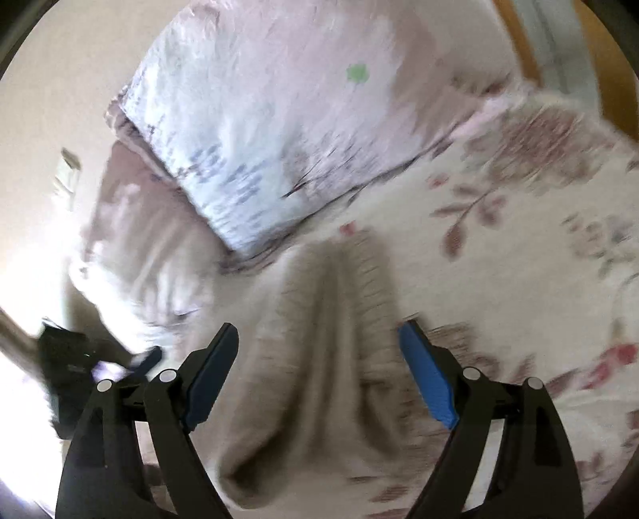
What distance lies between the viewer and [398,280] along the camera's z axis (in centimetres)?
20.1

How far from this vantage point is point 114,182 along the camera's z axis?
30.2cm

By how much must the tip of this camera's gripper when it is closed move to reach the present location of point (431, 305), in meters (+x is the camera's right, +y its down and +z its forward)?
(0.083, -0.001, 0.039)

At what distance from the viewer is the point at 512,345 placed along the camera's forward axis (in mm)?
110

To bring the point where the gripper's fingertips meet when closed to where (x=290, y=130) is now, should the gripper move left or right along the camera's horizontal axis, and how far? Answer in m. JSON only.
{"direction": "left", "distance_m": 0.033}

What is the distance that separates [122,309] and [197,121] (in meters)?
0.424

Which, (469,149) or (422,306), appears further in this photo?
(469,149)

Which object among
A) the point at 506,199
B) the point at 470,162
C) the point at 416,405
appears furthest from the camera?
the point at 470,162

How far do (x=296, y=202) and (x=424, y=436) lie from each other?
0.952ft

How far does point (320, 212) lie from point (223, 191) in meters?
0.139

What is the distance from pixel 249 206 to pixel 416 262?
0.227 m

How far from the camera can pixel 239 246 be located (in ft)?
1.206

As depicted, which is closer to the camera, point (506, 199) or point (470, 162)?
point (506, 199)

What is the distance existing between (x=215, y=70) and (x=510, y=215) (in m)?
0.337

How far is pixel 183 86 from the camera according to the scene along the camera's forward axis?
22.0 cm

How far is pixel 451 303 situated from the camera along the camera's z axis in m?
0.158

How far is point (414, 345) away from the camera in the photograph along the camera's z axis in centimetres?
9.4

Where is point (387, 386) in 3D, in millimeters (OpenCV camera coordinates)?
(48, 88, 149)

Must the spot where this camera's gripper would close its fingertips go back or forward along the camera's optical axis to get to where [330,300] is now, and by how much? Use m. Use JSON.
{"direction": "forward", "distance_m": 0.087}

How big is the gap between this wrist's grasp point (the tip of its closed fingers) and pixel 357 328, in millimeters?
72

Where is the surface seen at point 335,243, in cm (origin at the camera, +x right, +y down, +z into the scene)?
(1.9, -1.8, 28.4)

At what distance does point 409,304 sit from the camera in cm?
18.1

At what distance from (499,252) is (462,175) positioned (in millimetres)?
105

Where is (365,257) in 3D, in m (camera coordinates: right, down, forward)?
(0.046, -0.001, 0.240)

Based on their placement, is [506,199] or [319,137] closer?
[506,199]

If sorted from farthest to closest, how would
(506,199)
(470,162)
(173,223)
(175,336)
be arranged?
(175,336) → (173,223) → (470,162) → (506,199)

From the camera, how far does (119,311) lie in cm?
40.9
